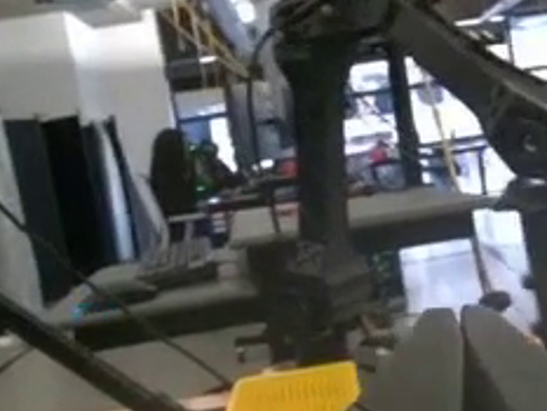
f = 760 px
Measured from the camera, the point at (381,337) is 31 in away.
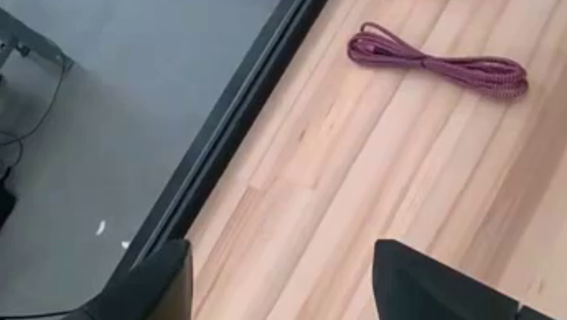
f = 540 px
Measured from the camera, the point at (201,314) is 19 in away.
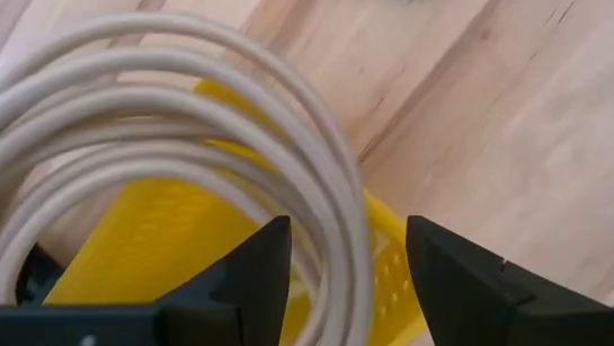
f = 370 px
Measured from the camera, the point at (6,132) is 4 in away.
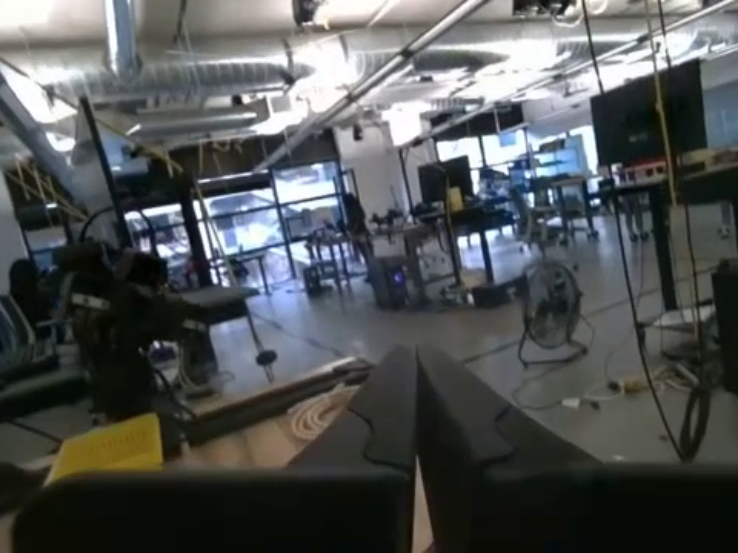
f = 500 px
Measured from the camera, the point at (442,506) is 3 in away.
